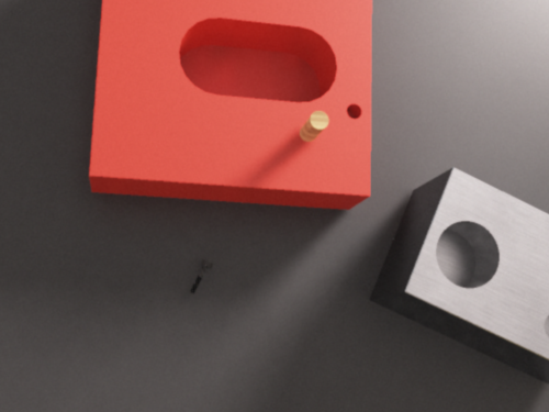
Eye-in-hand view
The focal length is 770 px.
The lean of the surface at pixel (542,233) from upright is 90°.
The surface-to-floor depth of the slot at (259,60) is 4.1 centimetres.
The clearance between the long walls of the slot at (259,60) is 4.7 centimetres.
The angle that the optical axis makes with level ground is 74°.
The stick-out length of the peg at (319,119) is 2.6 centimetres.
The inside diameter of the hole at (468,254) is 3.8 centimetres.
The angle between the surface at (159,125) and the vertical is 90°.
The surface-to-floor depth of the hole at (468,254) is 3.0 centimetres.
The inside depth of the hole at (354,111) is 1.4 centimetres.
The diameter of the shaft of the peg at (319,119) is 1.0 centimetres.
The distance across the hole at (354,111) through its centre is 0.9 centimetres.
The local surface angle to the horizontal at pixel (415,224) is 90°.
